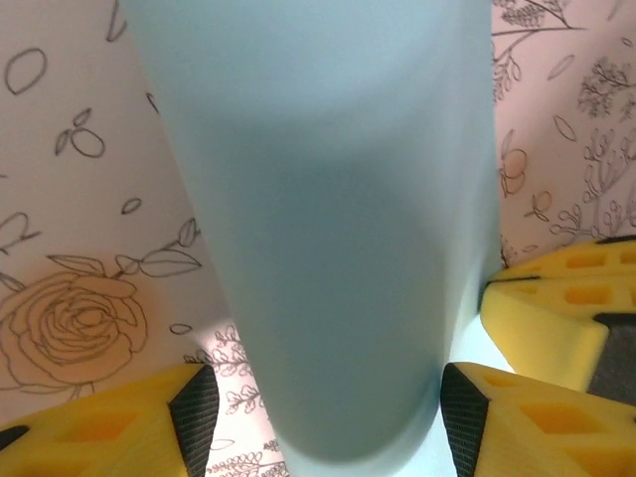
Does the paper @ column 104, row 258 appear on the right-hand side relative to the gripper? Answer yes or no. no
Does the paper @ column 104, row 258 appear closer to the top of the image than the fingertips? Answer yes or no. yes
